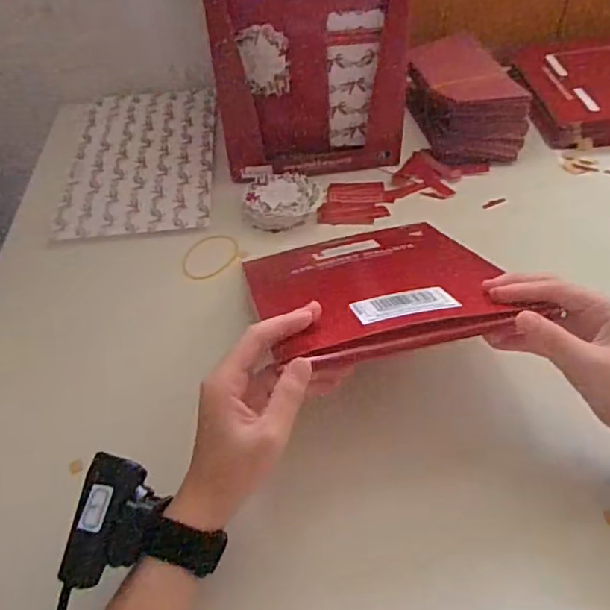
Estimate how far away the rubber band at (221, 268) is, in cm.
58.7
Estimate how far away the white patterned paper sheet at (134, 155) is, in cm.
71.6
